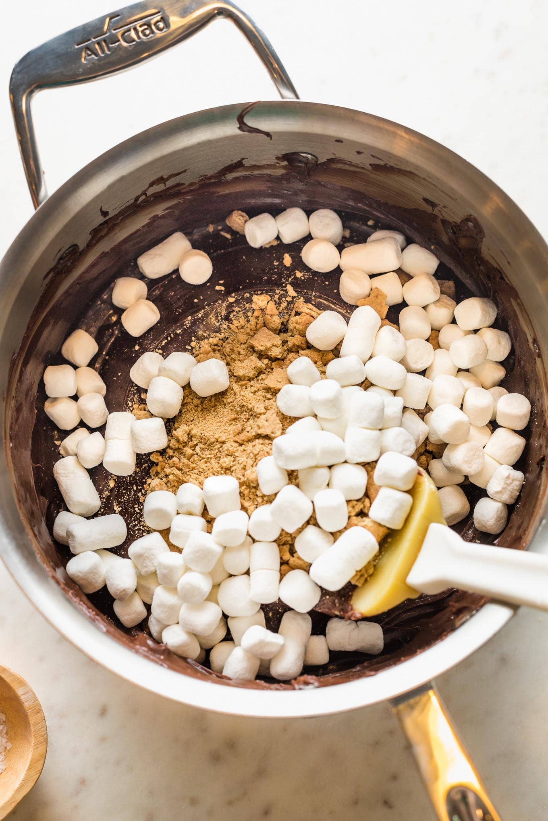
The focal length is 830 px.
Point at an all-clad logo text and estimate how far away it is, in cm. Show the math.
Pixel: (123, 34)
Edges: (76, 48), (167, 16)
Apparent span = √((167 - 76)² + (48 - 16)²) = 96 px
Physical span ≈ 3.5 cm
Distance = focal length · physical span / apparent span = 830 · 3.5 / 96 = 30.3 cm
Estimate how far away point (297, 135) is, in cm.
32.5
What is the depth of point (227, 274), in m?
0.382
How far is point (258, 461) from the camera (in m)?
0.345
